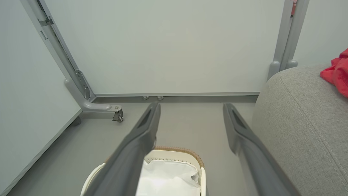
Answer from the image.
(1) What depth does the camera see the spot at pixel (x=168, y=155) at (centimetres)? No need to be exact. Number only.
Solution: 49
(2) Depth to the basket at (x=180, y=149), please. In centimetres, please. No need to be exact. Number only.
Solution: 46
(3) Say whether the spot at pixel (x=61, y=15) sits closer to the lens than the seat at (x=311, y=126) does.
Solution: No
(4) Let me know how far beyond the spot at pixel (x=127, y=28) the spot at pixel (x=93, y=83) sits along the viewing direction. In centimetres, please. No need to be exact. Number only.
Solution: 23
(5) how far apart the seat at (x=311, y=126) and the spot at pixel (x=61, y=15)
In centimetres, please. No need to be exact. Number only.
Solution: 98
